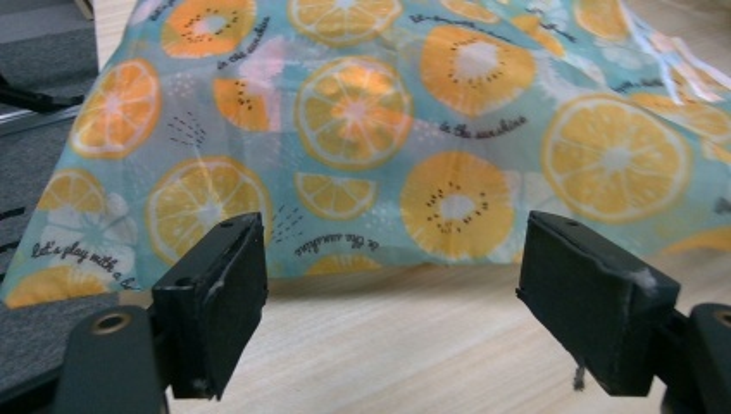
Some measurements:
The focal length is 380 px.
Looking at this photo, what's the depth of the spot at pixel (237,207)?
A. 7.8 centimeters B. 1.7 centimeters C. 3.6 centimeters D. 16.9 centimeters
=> D
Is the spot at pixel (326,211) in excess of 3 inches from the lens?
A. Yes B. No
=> A
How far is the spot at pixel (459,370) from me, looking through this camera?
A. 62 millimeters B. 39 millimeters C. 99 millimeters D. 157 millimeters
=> D
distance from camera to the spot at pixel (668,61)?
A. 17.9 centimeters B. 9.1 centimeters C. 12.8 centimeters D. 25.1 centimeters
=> D
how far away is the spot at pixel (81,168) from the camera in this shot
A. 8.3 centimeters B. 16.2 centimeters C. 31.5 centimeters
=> B
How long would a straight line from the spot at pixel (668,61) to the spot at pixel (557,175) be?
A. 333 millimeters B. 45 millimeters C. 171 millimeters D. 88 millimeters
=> C
